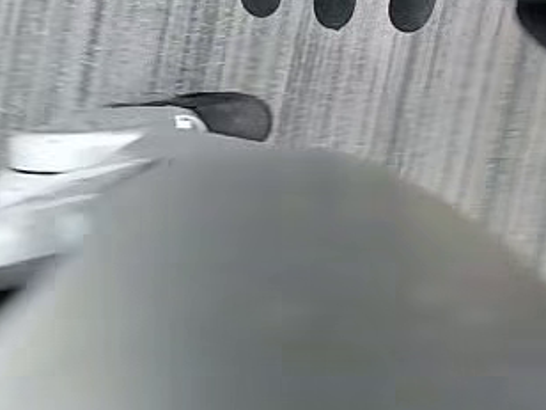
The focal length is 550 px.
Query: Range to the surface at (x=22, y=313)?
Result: about 118 millimeters
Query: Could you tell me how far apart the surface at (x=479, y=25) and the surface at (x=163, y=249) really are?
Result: about 494 millimeters
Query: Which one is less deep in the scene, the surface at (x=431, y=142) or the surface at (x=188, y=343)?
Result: the surface at (x=188, y=343)
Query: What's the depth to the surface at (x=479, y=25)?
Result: about 526 millimeters
